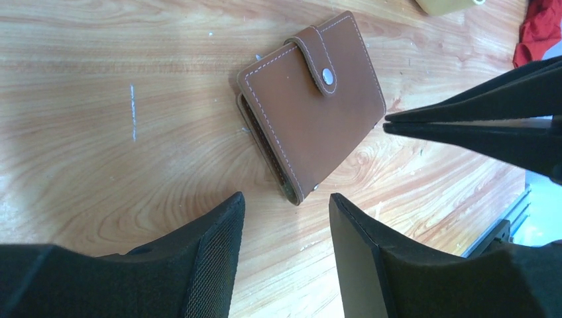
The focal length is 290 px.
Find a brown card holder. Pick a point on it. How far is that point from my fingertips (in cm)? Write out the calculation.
Where the fingertips would meet: pixel (284, 197), depth ≈ 14.9 cm
Brown card holder: pixel (313, 106), depth ≈ 16.5 cm
Ahead = object depth − fingertip depth = 16.5 − 14.9 = 1.6 cm
Right of the fingertips ≈ 1.6 cm
Down from the fingertips ≈ -5.1 cm
Total distance = √(ahead² + right² + down²) = √(1.6² + 1.6² + (-5.1)²) = 5.6 cm
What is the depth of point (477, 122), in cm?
11.8
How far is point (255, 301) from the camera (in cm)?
16.5
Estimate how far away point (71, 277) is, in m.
0.037
